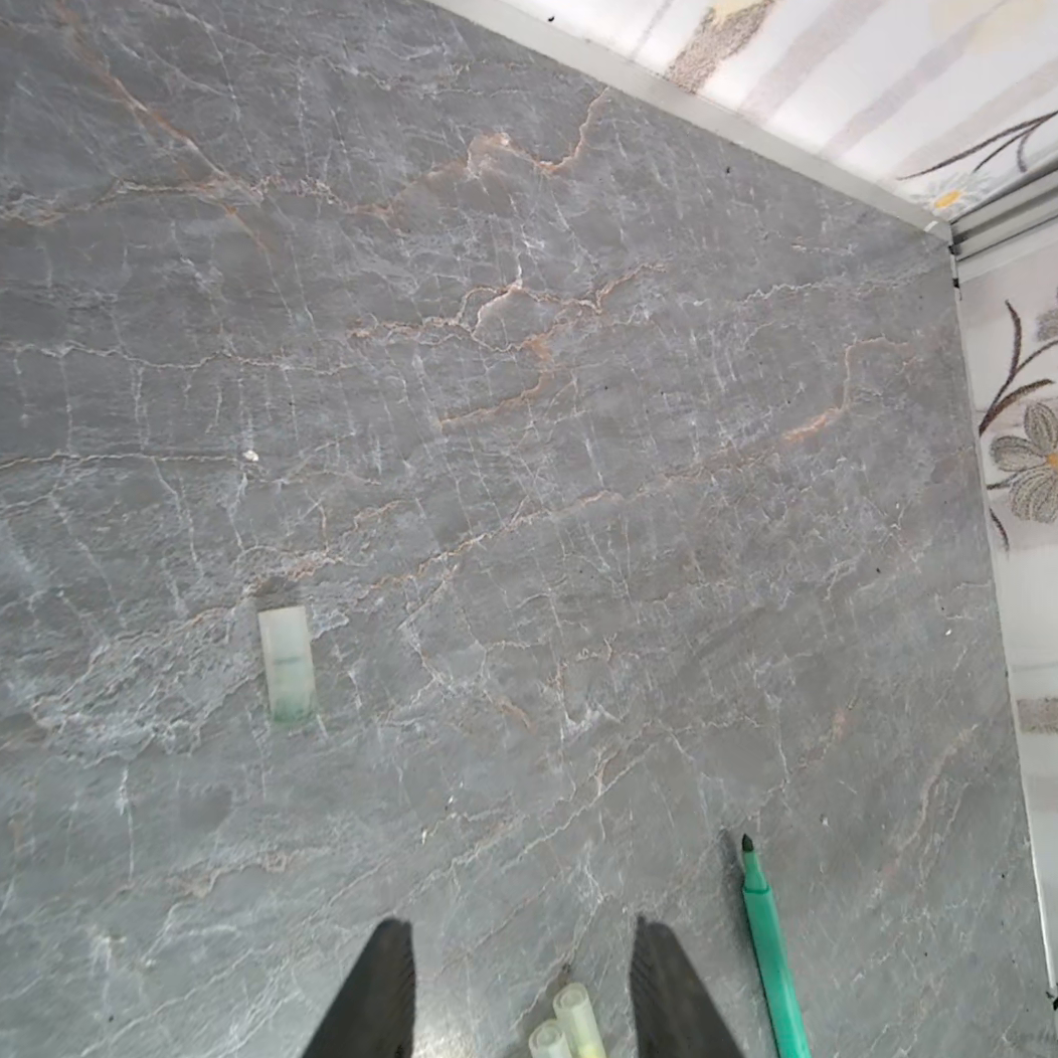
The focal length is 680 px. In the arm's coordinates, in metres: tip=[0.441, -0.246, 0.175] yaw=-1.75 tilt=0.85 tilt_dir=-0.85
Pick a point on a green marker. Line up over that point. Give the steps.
Green marker: pixel (770, 953)
Spot straight below the gripper: (522, 957)
Offset right in the image: about 0.261 m
Offset up in the image: about -0.092 m
Image right, in the arm's axes = (cos(yaw), sin(yaw)) = (cos(-1.75), sin(-1.75)) = (-0.178, -0.984)
Image up, in the arm's axes = (-sin(yaw), cos(yaw)) = (0.984, -0.178)
Move = offset right * image right + offset up * image up = 0.261 * (-0.178, -0.984) + (-0.092) * (0.984, -0.178) = (-0.137, -0.240) m
Target = tip + move = (0.441, -0.246) + (-0.137, -0.240) = (0.304, -0.486) m
Distance to move = sqrt((-0.137)^2 + (-0.240)^2) = 0.276 m
Already lined up (within 0.02 m)? 0.276 >= 0.02, so no
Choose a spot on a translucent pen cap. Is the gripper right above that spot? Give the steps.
Translucent pen cap: pixel (569, 1004)
Spot straight below the gripper: (522, 957)
Offset right in the image: about 0.137 m
Offset up in the image: about -0.089 m
Image right, in the arm's axes = (cos(yaw), sin(yaw)) = (cos(-1.75), sin(-1.75)) = (-0.178, -0.984)
Image up, in the arm's axes = (-sin(yaw), cos(yaw)) = (0.984, -0.178)
Move = offset right * image right + offset up * image up = 0.137 * (-0.178, -0.984) + (-0.089) * (0.984, -0.178) = (-0.112, -0.119) m
Target = tip + move = (0.441, -0.246) + (-0.112, -0.119) = (0.329, -0.365) m
Distance to move = sqrt((-0.112)^2 + (-0.119)^2) = 0.163 m
Lined up (within 0.02 m)? 0.163 >= 0.02, so no
